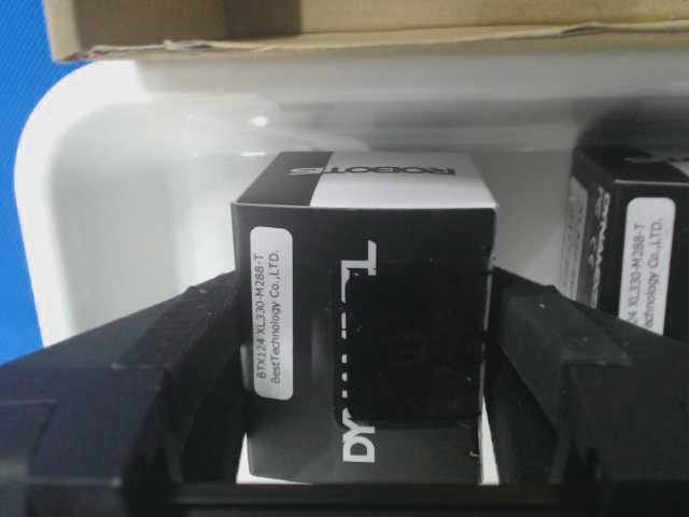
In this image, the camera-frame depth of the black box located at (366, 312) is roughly 13 centimeters.
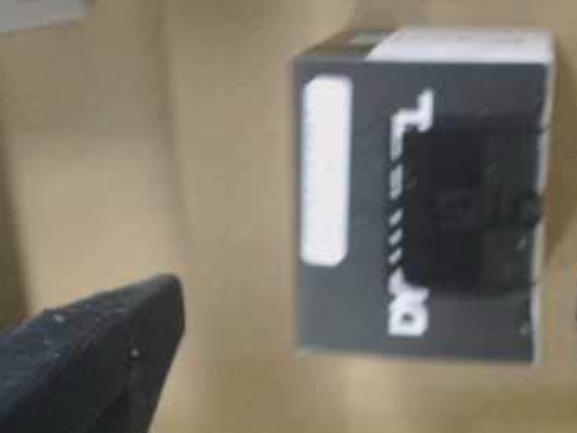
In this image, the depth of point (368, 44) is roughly 21 centimeters.
